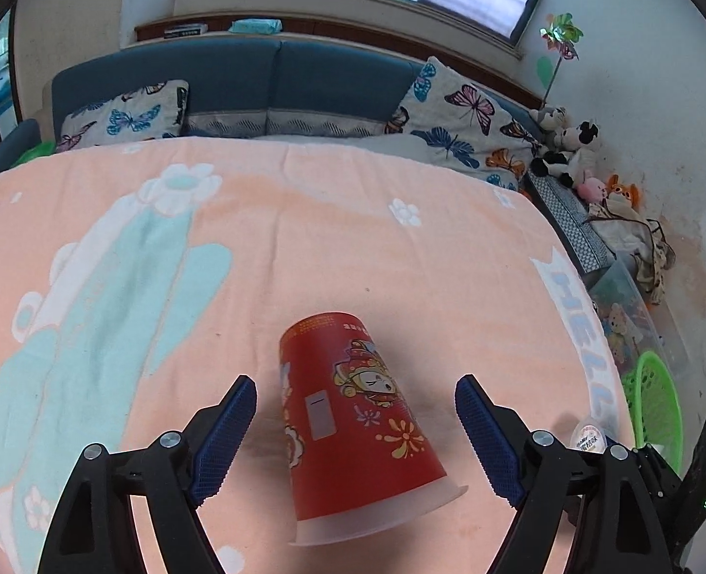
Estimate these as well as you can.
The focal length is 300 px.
red printed paper cup position in the image: <354, 426>
range the surface at <310, 439> to the peach towel @ <305, 241> (centimeters): 18
camera depth of the blue sofa @ <276, 81> (centimeters): 84
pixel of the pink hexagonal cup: Not in the image
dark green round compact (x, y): Dark green round compact not found
viewer distance to the surface at <466, 463> (centimeters): 18
